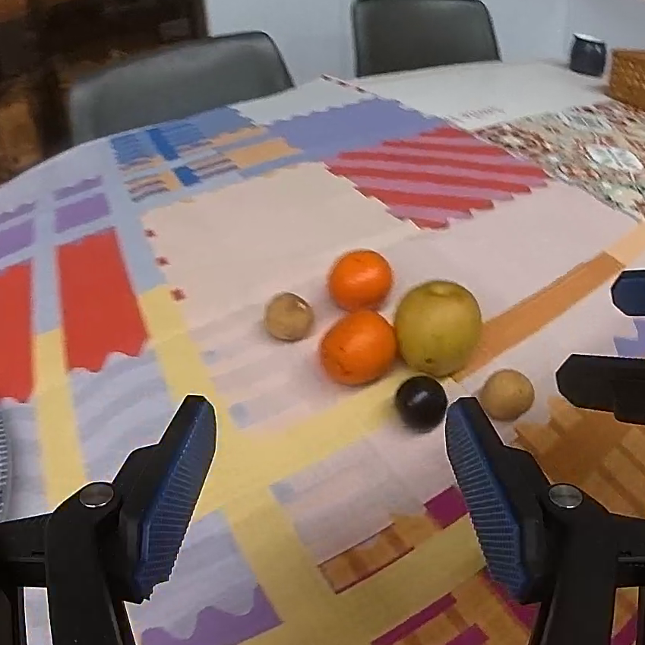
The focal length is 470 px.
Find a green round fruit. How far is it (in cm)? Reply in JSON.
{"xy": [439, 323], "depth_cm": 22.5}
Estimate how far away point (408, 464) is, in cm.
20.9
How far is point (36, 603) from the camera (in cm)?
14.6
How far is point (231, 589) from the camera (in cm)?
16.3
